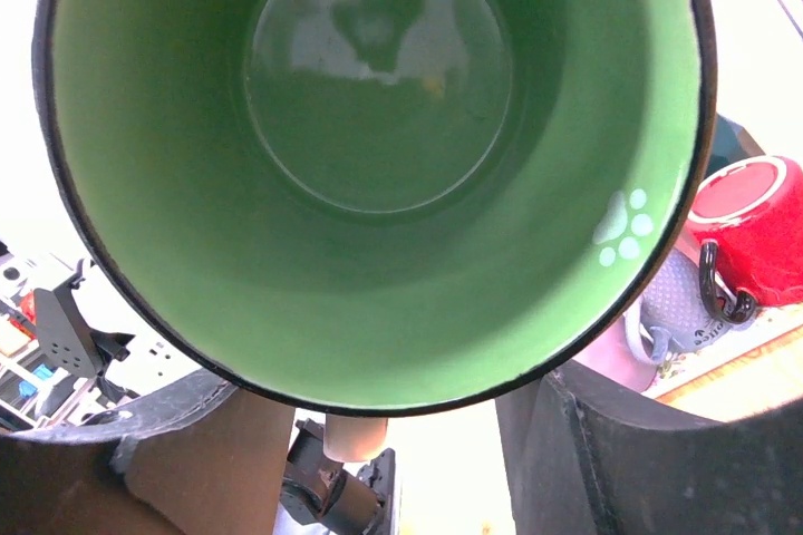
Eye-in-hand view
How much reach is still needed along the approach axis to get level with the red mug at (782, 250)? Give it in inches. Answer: 5.6 in
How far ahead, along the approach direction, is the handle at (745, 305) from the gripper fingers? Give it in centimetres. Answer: 12.9 cm
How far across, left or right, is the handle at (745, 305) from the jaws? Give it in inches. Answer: 10.8 in right
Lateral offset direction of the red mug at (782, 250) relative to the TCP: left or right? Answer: right
